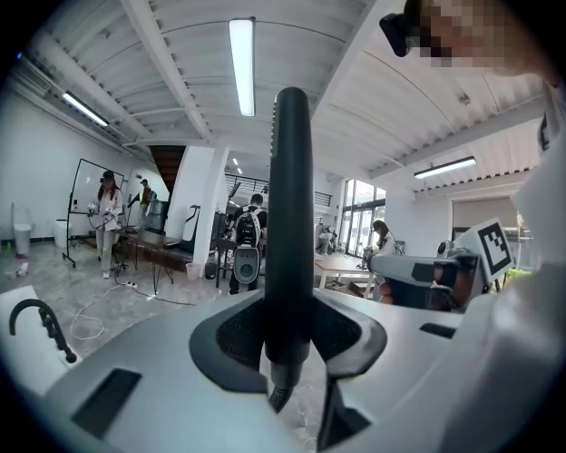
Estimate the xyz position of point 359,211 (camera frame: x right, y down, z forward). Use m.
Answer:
(3.223, -0.603, 5.285)

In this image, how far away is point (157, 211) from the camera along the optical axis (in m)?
2.98

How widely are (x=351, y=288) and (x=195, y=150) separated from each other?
4.75m

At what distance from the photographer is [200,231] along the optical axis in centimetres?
226.3

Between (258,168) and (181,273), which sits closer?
(181,273)

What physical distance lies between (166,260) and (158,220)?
158.8 cm

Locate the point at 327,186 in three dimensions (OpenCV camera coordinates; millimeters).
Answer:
(2010, -1790, 5813)

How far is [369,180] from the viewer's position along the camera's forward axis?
2849 mm

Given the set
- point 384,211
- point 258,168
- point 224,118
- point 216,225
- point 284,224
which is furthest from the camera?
point 258,168

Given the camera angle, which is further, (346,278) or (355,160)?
(346,278)

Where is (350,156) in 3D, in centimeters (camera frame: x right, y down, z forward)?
(137.8, -142.6, 243.5)

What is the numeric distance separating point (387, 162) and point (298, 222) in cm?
329.1

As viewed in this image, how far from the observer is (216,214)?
2.94m

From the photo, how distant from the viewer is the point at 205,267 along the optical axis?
2.34 metres

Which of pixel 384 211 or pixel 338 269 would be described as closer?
pixel 338 269

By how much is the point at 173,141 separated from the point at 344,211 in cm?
637.7

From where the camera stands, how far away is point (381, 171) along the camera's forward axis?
2495 mm

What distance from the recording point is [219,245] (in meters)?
2.10

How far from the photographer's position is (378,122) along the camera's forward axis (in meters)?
1.38

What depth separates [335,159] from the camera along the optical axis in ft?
8.79

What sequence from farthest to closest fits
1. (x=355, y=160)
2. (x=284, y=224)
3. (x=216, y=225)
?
(x=216, y=225)
(x=355, y=160)
(x=284, y=224)

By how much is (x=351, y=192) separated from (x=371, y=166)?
10.268ft

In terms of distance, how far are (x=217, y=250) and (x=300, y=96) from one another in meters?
3.42
